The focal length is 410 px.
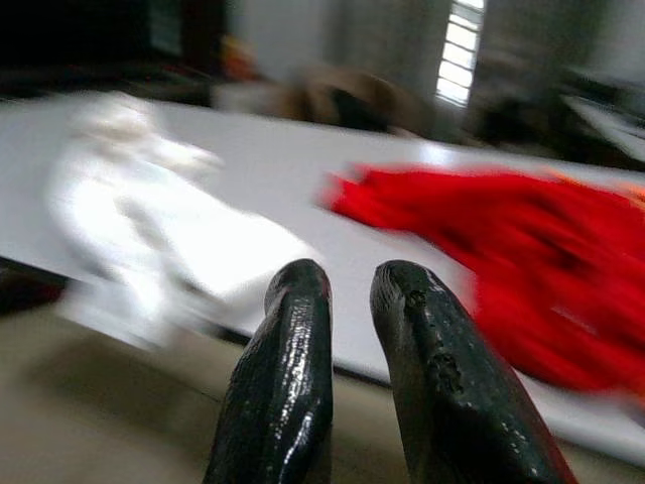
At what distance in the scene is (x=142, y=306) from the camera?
0.293m

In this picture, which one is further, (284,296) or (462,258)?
(462,258)

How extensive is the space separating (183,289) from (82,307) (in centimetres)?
8.9

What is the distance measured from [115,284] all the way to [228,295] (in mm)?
89

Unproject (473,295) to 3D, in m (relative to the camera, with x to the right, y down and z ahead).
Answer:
(0.129, 0.049, 0.347)

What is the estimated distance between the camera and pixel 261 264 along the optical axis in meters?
0.338

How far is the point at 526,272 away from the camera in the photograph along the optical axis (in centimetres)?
35.8

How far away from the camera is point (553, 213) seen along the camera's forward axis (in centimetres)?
39.9

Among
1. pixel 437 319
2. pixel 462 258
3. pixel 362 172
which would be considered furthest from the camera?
pixel 362 172

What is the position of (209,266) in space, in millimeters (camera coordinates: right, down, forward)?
(-88, 22, 317)

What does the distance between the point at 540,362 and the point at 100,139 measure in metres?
0.498

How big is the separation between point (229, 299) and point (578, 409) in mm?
254

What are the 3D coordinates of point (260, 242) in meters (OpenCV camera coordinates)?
(-0.055, 0.004, 0.365)

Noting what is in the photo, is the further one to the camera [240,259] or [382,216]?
[382,216]

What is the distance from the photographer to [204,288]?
11.56 inches

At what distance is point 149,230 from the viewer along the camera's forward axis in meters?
0.363

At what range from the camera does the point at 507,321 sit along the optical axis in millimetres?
313

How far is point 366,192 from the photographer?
539 mm

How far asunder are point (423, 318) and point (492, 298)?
0.299 metres

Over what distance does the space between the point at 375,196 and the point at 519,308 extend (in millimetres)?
238

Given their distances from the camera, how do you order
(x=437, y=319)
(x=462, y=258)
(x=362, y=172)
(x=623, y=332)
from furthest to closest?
(x=362, y=172), (x=462, y=258), (x=623, y=332), (x=437, y=319)

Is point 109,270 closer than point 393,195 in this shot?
Yes

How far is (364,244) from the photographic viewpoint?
0.453m
